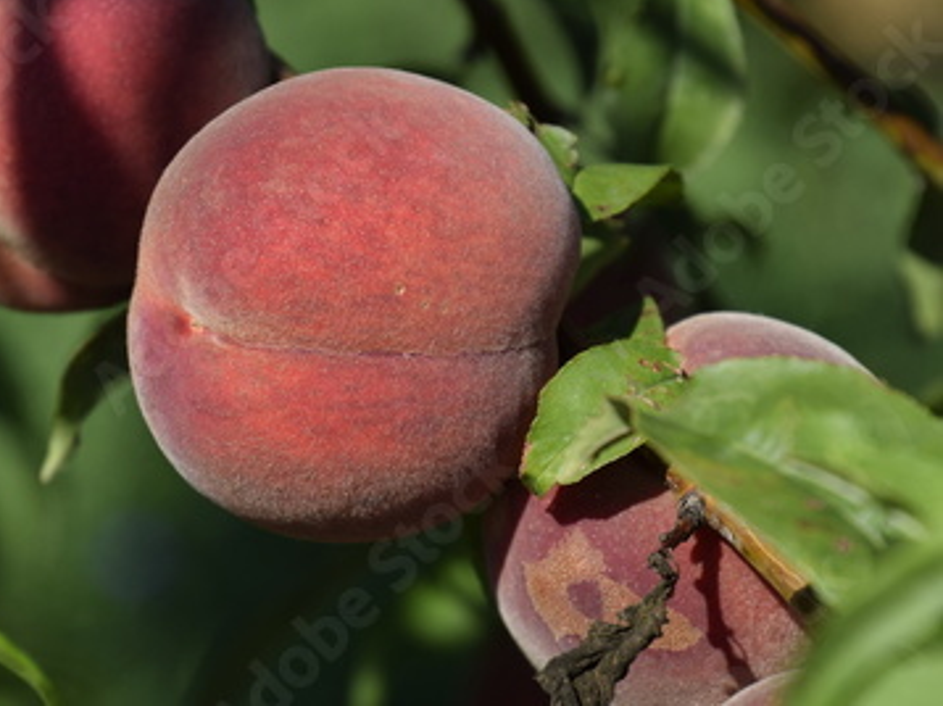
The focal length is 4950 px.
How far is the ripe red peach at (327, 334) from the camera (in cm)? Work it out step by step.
Edges: (354, 67), (354, 542)
Real span: about 6.9 cm
Span in pixels = 542 - 67 = 475 px
Distance from the camera = focal length * real span / span in pixels = 4950 * 6.9 / 475 = 71.9 cm
